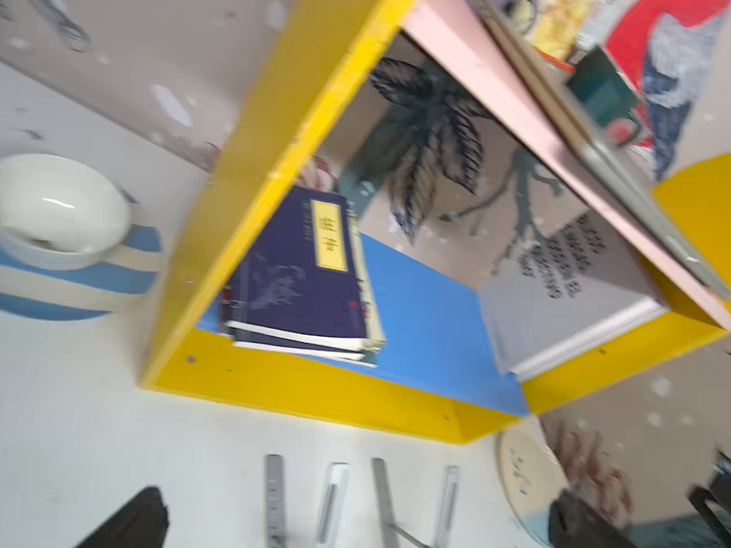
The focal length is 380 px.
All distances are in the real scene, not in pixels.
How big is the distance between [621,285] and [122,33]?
28.26 inches

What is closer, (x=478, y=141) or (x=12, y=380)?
(x=12, y=380)

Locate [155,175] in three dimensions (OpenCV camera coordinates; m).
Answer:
(-0.304, -0.132, 0.562)

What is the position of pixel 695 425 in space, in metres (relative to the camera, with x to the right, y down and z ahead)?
(0.604, 0.261, 0.705)

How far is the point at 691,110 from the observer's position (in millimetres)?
652

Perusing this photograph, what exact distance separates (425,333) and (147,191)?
42.3 centimetres

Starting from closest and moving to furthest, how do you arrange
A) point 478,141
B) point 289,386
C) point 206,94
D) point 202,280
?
point 202,280 → point 289,386 → point 206,94 → point 478,141

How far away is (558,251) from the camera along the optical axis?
568 millimetres

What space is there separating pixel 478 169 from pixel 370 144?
21.5 centimetres

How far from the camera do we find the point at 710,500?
1.166 feet

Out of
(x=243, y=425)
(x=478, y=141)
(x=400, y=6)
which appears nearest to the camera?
(x=400, y=6)

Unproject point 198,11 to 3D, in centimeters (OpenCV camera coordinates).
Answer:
(-22.2, -32.5, 52.2)

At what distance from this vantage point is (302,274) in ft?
1.256

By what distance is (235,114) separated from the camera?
616 mm

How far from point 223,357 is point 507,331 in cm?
40.7

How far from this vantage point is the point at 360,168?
2.339 feet

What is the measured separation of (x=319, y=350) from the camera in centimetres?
36.1

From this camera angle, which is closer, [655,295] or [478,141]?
[655,295]

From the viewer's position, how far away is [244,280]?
342 mm

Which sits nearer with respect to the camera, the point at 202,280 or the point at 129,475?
the point at 202,280

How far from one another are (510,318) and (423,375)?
0.666 ft

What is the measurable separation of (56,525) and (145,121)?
52.0cm

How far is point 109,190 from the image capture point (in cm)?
42.4
